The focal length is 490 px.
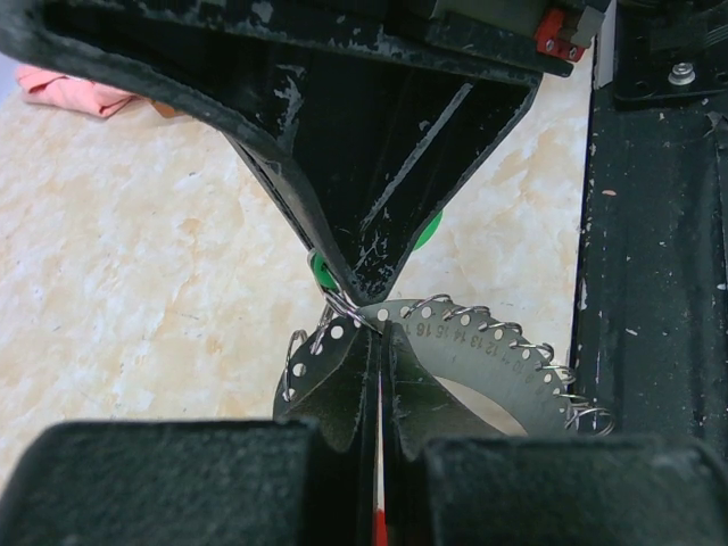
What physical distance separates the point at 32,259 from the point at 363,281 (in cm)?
41.5

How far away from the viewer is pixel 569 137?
0.291 meters

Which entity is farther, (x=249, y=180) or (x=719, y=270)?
(x=249, y=180)

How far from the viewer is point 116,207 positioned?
1.410ft

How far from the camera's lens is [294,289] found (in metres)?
0.310

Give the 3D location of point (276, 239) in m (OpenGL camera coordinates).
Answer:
(-0.059, 0.023, -0.339)

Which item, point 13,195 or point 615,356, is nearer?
point 615,356

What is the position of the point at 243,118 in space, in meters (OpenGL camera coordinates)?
(-0.018, 0.023, -0.073)

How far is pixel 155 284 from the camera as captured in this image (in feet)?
1.184

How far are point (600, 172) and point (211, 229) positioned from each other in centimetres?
26.6

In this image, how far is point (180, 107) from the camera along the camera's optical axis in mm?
66

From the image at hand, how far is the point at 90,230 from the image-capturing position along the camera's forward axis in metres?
0.427

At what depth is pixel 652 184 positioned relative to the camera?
9.98 inches

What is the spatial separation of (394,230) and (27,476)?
4.28 inches

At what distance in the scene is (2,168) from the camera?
0.550 m

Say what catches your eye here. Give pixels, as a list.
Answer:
- keyring [484, 353]

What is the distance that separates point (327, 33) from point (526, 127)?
269mm

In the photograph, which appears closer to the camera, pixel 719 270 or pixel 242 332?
pixel 719 270
